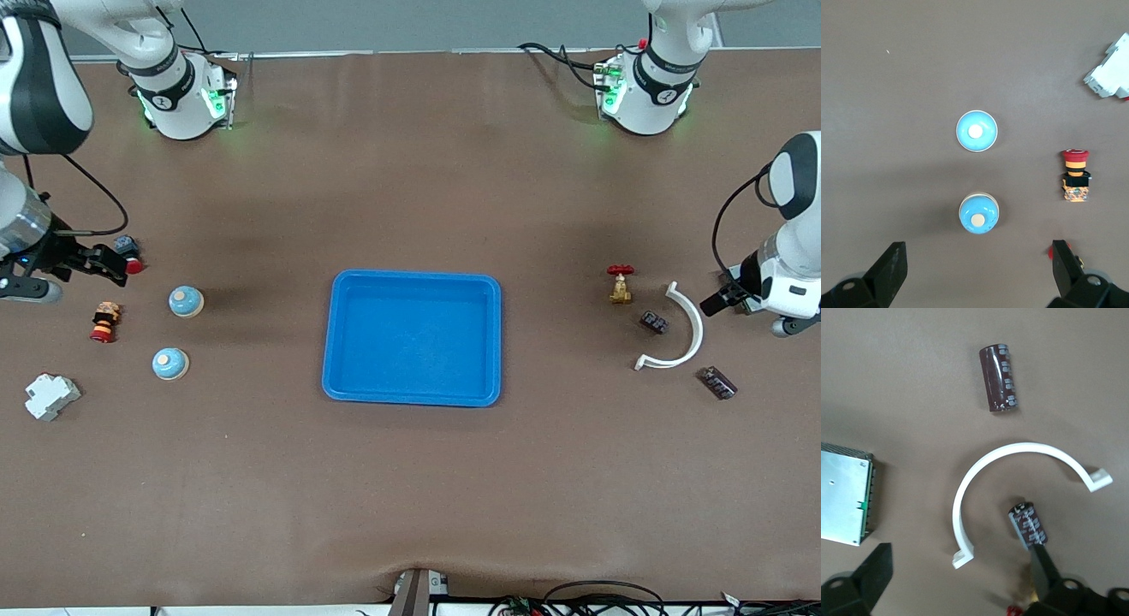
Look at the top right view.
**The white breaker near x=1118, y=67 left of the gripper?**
nope

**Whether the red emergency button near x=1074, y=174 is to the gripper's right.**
yep

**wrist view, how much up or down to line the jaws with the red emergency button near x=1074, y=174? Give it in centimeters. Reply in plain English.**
Moving 0.7 centimeters up aligns it.

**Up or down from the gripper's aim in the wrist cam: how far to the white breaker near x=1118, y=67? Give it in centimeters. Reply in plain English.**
That's 15.8 centimeters up, gripper frame.

